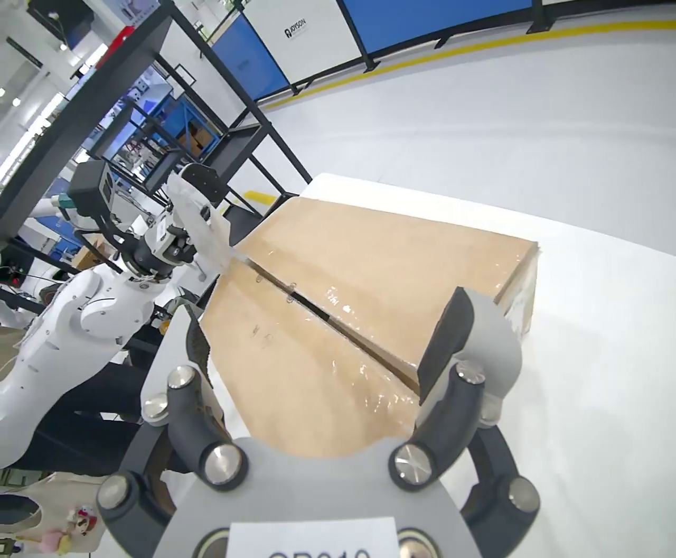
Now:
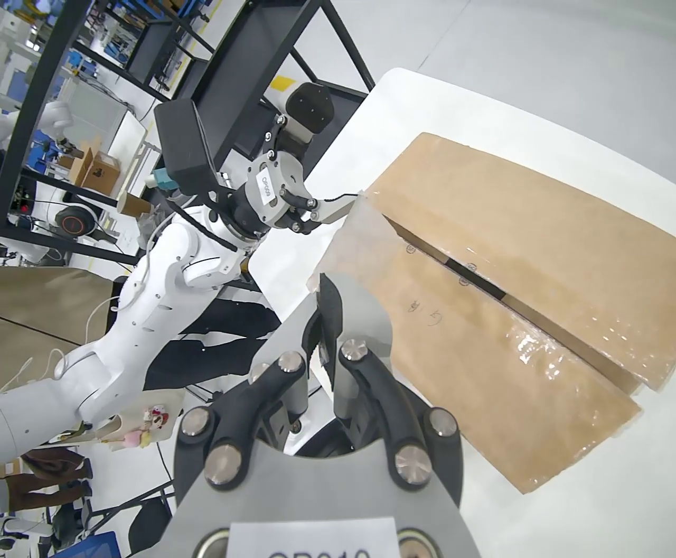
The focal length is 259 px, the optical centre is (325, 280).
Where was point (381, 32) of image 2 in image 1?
[349, 161]
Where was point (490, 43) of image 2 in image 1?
[430, 162]
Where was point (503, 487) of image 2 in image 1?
out of view
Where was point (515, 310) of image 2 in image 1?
[324, 319]
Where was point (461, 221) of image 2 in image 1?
[301, 251]
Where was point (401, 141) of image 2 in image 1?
hidden
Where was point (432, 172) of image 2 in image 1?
[293, 220]
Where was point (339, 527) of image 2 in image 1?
on the gripper
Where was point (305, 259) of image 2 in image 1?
hidden
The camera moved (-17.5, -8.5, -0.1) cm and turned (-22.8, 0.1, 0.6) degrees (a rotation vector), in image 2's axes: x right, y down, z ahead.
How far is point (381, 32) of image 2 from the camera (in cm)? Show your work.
Match in image 1: (349, 161)
Lens distortion: too large to triangulate
Depth by eye ≈ 140.9 cm
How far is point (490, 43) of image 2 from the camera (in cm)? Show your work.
Match in image 1: (430, 162)
Lens distortion: too large to triangulate
Depth by eye ≈ 105.5 cm
